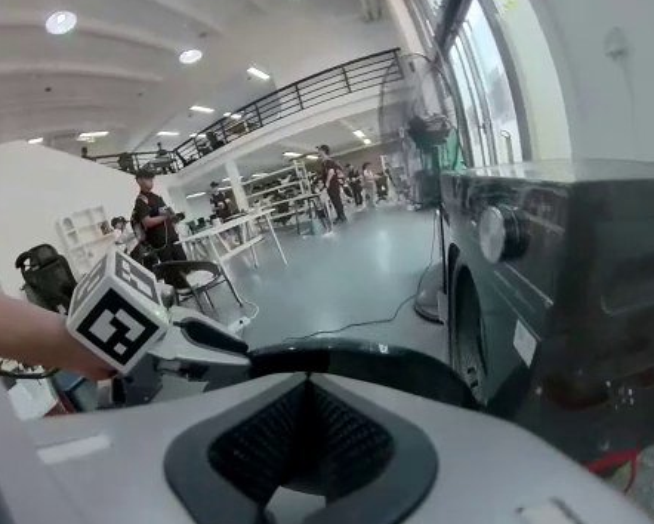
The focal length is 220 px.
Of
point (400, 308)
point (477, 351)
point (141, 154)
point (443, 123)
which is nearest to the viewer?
point (477, 351)

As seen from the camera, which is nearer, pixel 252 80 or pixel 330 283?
pixel 330 283

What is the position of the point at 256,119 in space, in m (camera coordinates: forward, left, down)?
(4.664, 1.629, -3.439)

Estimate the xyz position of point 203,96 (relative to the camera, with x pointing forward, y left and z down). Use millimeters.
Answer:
(3987, 2751, -3818)

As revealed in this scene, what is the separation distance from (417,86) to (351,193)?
247.3 centimetres

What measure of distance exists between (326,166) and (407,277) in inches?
134.27

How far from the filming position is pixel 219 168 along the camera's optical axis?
512.4cm

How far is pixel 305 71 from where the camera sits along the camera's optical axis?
3.660 meters

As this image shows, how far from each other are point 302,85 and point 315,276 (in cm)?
406.6

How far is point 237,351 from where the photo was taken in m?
0.266

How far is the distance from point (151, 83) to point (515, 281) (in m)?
6.219

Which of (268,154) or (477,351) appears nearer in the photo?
(477,351)

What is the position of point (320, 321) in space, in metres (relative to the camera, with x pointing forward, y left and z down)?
(1.507, 0.043, 0.414)

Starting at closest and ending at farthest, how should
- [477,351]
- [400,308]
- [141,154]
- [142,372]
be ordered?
[142,372] < [477,351] < [400,308] < [141,154]

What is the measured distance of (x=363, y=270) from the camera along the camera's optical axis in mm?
2186

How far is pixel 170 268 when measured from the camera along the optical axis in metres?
1.465

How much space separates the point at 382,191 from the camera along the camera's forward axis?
15.705 feet

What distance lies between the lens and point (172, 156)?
5315mm

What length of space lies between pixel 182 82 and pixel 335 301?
5.451m

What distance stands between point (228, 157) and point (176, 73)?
7.429 ft

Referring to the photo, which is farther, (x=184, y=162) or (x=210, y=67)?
(x=184, y=162)

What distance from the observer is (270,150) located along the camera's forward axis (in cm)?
476.6

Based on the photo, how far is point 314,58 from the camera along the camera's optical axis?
3.474 m
